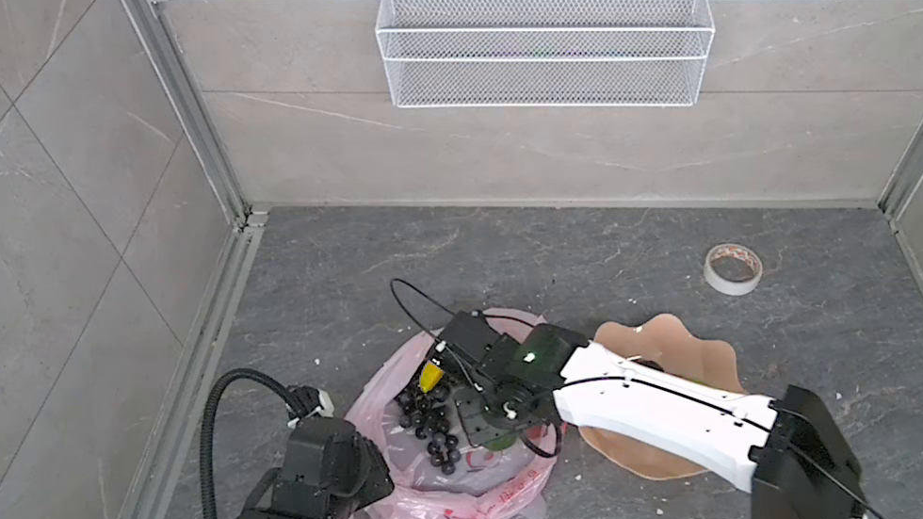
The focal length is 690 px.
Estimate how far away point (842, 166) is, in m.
1.199
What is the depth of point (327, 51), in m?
1.022
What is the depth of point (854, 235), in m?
1.197
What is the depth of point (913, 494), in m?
0.903
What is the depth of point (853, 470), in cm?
55.7
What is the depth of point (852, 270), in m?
1.149
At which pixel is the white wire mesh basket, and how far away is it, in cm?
(439, 56), 89.4 cm
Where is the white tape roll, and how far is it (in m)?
(713, 282), 1.108 m
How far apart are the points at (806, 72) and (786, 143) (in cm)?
14.2
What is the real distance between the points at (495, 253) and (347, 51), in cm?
39.5
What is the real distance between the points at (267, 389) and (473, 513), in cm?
29.9
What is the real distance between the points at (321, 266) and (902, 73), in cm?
97.3
